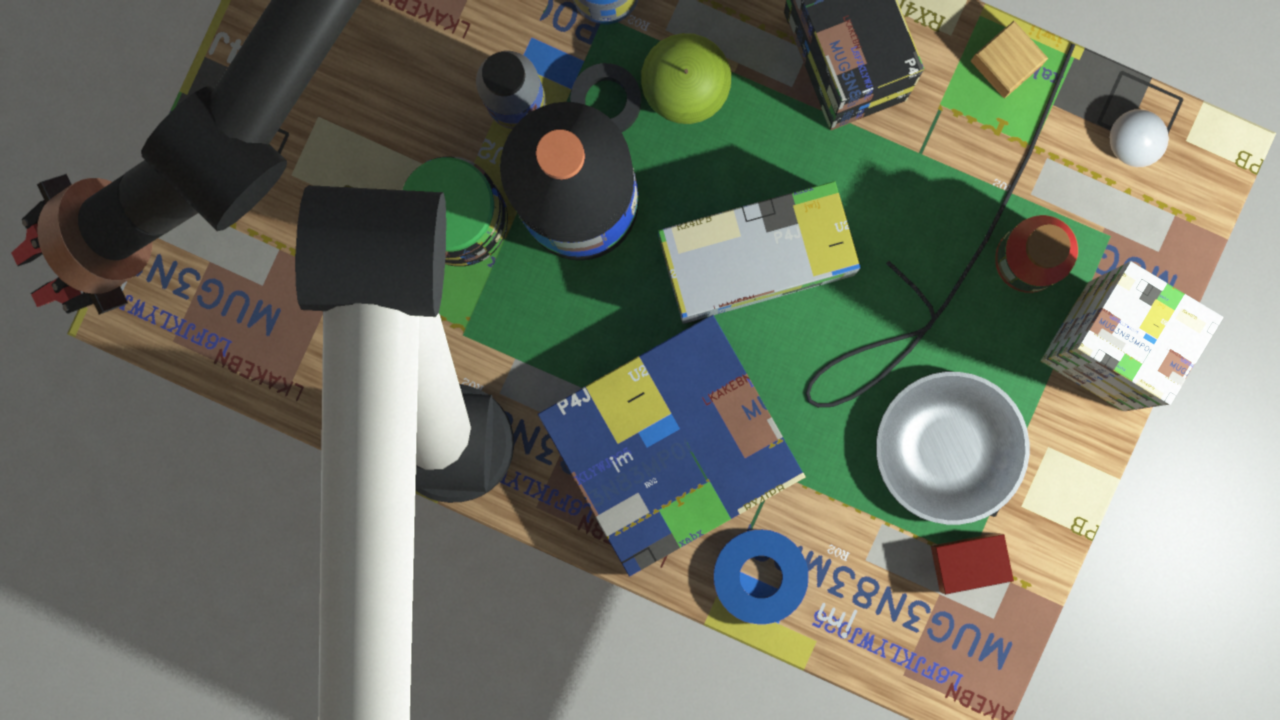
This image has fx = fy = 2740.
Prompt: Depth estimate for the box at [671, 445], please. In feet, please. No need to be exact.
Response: Maybe 7 ft.

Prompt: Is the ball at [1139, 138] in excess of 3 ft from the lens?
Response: yep

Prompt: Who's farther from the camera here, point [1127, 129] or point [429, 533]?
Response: I'd go with point [429, 533].

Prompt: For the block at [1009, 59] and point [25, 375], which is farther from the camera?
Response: Point [25, 375] lies farther out.

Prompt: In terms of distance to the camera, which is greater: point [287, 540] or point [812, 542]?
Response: Point [287, 540] is more distant.

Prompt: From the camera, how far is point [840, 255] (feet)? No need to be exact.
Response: I'd estimate 6 ft.

